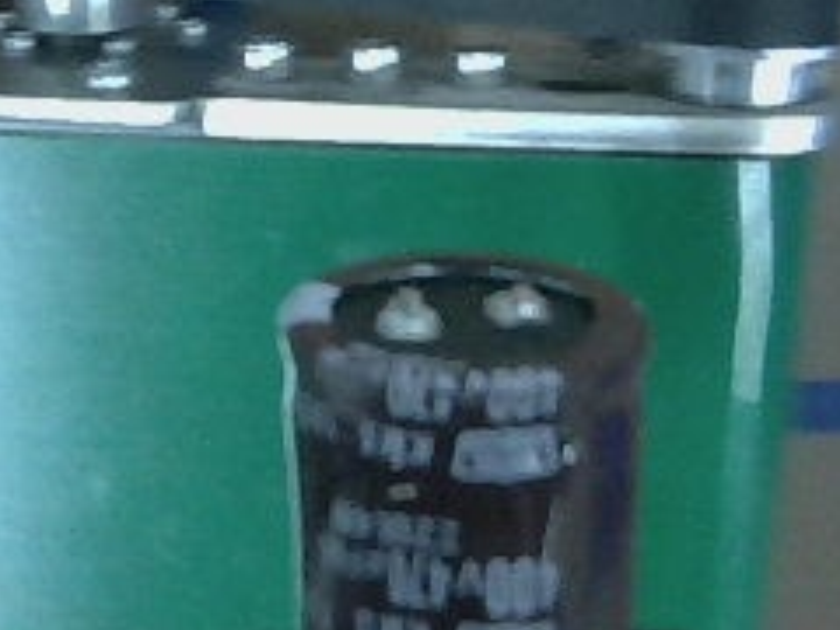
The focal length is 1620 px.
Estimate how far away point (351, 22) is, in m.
0.22
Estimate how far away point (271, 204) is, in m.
0.21
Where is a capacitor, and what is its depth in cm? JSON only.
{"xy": [467, 383], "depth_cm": 12.5}
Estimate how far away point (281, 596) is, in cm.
22.6
